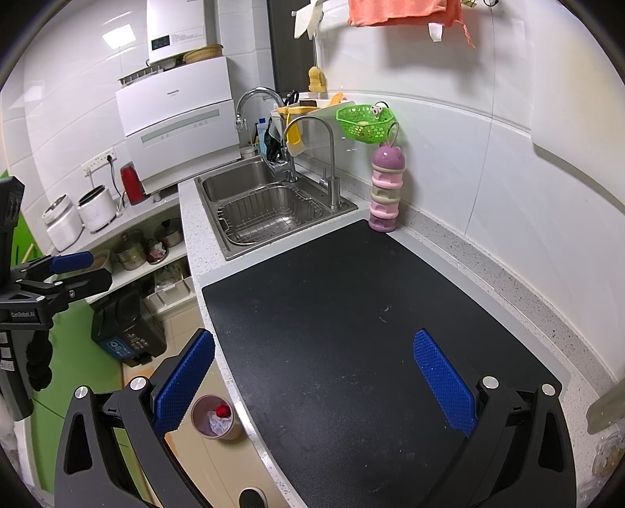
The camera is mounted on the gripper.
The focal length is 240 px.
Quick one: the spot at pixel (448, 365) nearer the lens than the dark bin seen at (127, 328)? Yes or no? yes
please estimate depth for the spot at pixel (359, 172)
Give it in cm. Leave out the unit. 70
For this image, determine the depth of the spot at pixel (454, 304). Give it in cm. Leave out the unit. 41
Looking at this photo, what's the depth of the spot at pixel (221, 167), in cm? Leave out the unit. 111
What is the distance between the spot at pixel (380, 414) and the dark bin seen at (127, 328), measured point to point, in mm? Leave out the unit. 1332
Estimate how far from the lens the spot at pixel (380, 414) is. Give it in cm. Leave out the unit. 28
